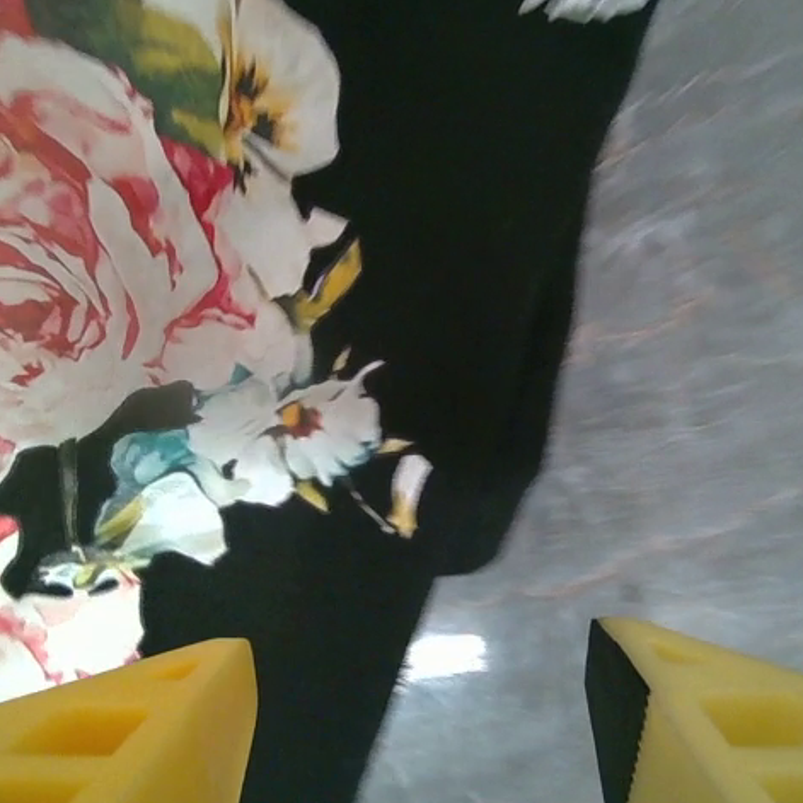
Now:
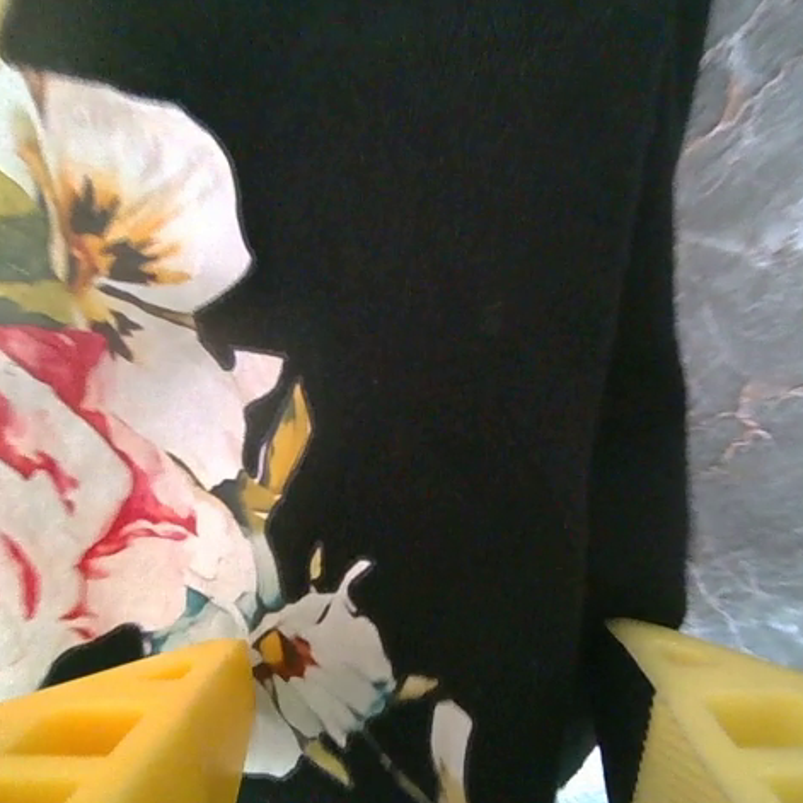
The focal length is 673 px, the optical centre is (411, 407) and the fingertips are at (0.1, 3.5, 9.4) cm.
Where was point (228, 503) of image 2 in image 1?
[286, 309]
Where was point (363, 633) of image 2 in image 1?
[364, 409]
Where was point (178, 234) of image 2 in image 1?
[297, 118]
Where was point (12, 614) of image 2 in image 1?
[113, 352]
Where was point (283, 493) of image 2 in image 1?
[330, 309]
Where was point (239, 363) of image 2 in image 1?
[312, 219]
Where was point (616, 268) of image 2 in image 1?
[556, 226]
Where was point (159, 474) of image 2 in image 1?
[237, 279]
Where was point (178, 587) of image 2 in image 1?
[229, 362]
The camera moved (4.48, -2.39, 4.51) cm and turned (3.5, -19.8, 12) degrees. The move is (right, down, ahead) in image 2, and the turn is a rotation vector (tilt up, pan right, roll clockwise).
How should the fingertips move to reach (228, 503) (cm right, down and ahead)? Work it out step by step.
In image 1: (286, 309)
Lens distortion: small
Corrected for the turn = (286, 309) rotated by (-3.5, 19.8, -12) degrees = (506, 355)
Parallax in x = 506 - 228 = 278 px
Pixels from centre = 506 - 411 = 95 px
Depth = (focal length * move right - pixels from centre * move ahead) / parallax = (673 * 4.48 - 95 * 4.51) / 278 = (3015.04 - 428.45) / 278 = 2586.59 / 278 = 9.3 cm
Right of the camera = (x - centre x) * depth / focal length = (228 - 411) * 9.3 / 673 = -2.5 cm
Down from the camera = (y - centre y) * depth / focal length = (503 - 407) * 9.3 / 673 = 1.3 cm
From the fingertips = (right, down, depth) - fingertips = (-2.5, 1.3, 9.3) - (0.1, 3.5, 9.4) = (-2.6, -2.2, -0.1) cm
Between the fingers? no
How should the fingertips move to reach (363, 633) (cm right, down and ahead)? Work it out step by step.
In image 1: (364, 409)
Lens distortion: small
Corrected for the turn = (364, 409) rotated by (-3.5, 19.8, -12) degrees = (606, 436)
Parallax in x = 606 - 363 = 243 px
Pixels from centre = 606 - 411 = 195 px
Depth = (focal length * move right - pixels from centre * move ahead) / parallax = (673 * 4.48 - 195 * 4.51) / 243 = (3015.04 - 879.45) / 243 = 2135.59 / 243 = 8.8 cm
Right of the camera = (x - centre x) * depth / focal length = (363 - 411) * 8.8 / 673 = -0.6 cm
Down from the camera = (y - centre y) * depth / focal length = (633 - 407) * 8.8 / 673 = 3.0 cm
From the fingertips = (right, down, depth) - fingertips = (-0.6, 3.0, 8.8) - (0.1, 3.5, 9.4) = (-0.7, -0.5, -0.6) cm
Between the fingers? yes
